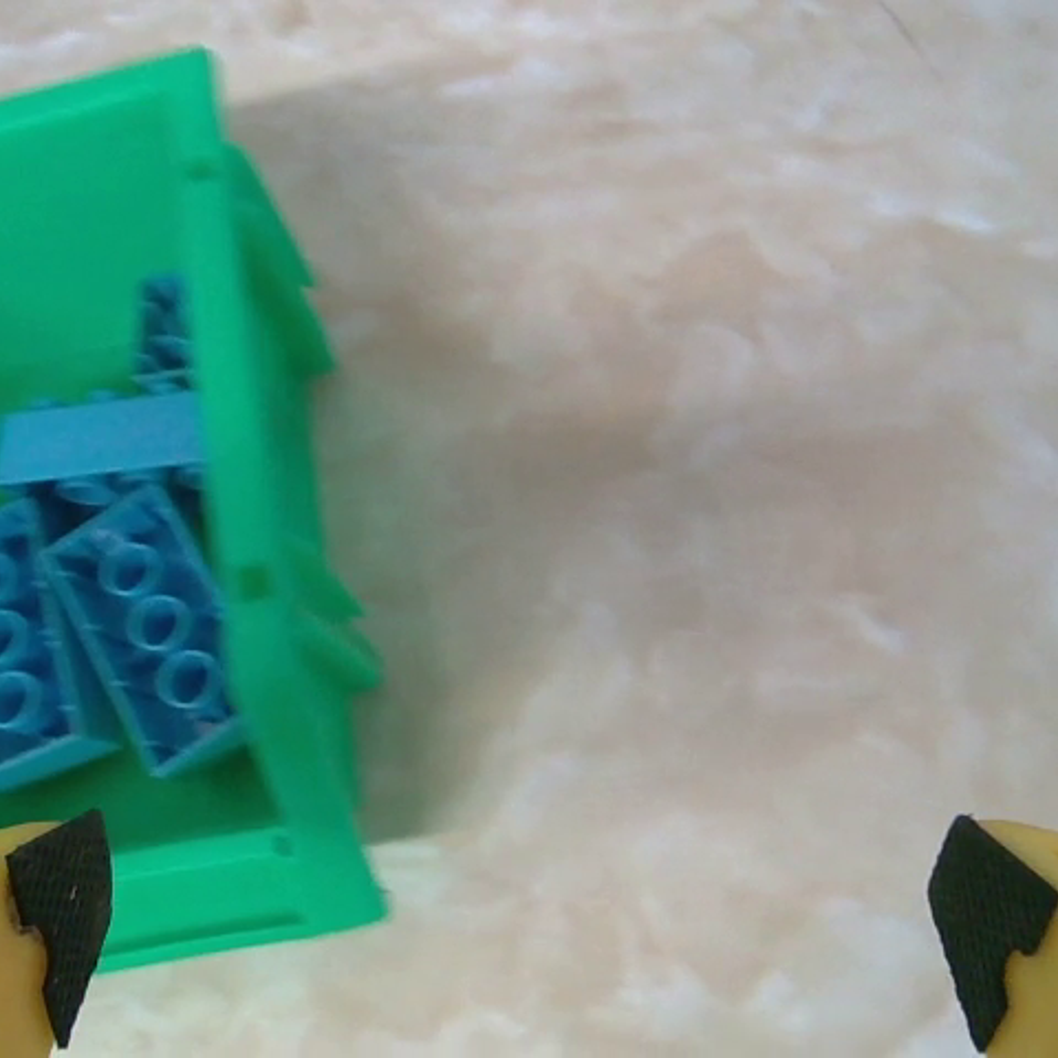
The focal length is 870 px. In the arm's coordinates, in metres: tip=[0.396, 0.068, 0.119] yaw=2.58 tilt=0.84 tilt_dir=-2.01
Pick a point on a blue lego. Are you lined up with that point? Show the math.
Blue lego: pixel (23, 715)
Going straight down, the gripper lands at: (582, 873)
Error right in the image ≈ -0.122 m
Error up in the image ≈ 0.034 m
Image right, in the arm's axes = (cos(yaw), sin(yaw)) = (cos(2.58), sin(2.58)) = (-0.846, 0.533)
Image up, in the arm's axes = (-sin(yaw), cos(yaw)) = (-0.533, -0.846)
Move = error right × image right + error up × image up = -0.122 × (-0.846, 0.533) + 0.034 × (-0.533, -0.846) = (0.085, -0.094) m
New position = tip + move = (0.396, 0.068) + (0.085, -0.094) = (0.481, -0.026) m
Distance to move = √(0.085² + (-0.094)²) = 0.127 m
Lined up (within 0.02 m)? 0.127 ≥ 0.02, so no
